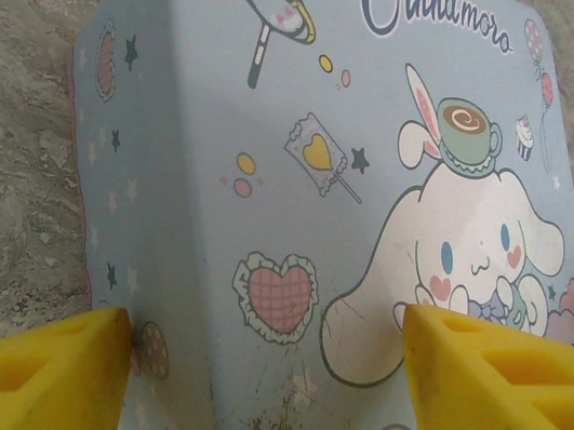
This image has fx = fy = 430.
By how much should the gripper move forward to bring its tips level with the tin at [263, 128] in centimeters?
~0.7 centimetres
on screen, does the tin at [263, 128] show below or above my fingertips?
above
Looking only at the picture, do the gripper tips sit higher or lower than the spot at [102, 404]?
higher
